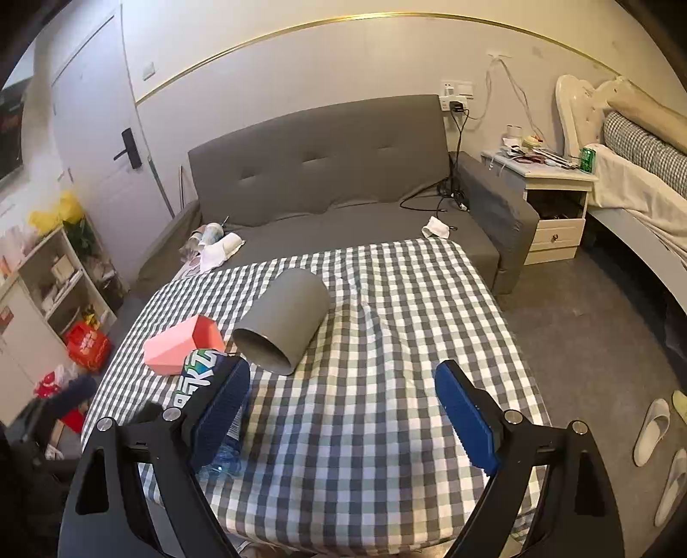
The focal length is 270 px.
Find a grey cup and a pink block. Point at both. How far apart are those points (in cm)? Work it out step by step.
Grey cup: pixel (273, 334), depth ≈ 22.4 cm
Pink block: pixel (165, 351), depth ≈ 24.6 cm
Difference in the image plane ≈ 14.4 cm
Depth difference = 24.6 − 22.4 = 2.2 cm
Straight-line distance = √(difference in the image plane² + depth difference²) = √(14.4² + 2.2²) = 14.6 cm
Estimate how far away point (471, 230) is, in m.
0.79
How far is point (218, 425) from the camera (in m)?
0.07
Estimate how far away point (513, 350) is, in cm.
22.5
